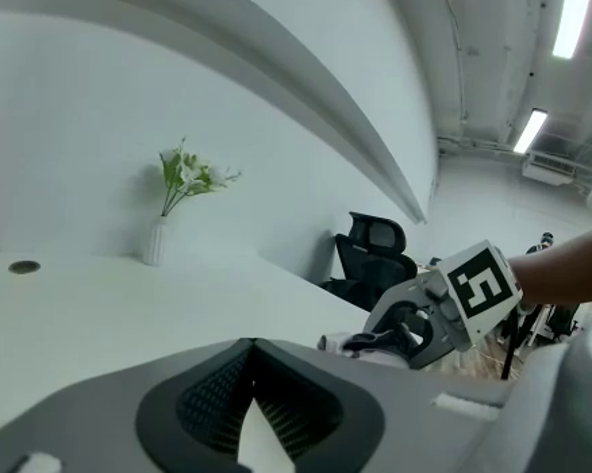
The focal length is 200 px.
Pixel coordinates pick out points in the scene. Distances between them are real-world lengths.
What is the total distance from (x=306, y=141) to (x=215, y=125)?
17.20 inches

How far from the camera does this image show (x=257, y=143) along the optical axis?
658 millimetres

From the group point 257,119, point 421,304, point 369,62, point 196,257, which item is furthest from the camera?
point 369,62

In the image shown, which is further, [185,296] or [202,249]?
[202,249]

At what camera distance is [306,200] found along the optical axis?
943 millimetres

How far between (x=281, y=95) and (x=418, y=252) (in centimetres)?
441.3

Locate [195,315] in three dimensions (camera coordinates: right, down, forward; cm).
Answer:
(-16.5, 13.5, 30.0)

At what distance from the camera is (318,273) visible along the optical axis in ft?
3.970

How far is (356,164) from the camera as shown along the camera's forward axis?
4.139 feet

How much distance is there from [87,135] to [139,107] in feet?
0.475

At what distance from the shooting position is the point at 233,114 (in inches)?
21.89

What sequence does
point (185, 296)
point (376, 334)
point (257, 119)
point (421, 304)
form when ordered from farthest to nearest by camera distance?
point (257, 119) > point (185, 296) > point (376, 334) > point (421, 304)

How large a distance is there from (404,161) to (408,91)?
644mm

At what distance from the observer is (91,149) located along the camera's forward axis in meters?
0.292

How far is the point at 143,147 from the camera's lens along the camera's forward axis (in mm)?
388

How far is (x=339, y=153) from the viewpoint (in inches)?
42.59

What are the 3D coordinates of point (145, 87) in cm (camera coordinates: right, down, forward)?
(-34.8, -37.6, 34.4)

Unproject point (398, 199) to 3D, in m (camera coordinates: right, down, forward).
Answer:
(1.144, -0.407, 2.228)

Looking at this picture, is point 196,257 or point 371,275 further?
point 371,275

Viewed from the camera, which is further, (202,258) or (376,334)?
(202,258)

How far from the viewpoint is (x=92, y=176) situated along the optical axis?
309 millimetres

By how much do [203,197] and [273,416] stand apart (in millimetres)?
578

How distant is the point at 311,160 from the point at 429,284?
785 millimetres
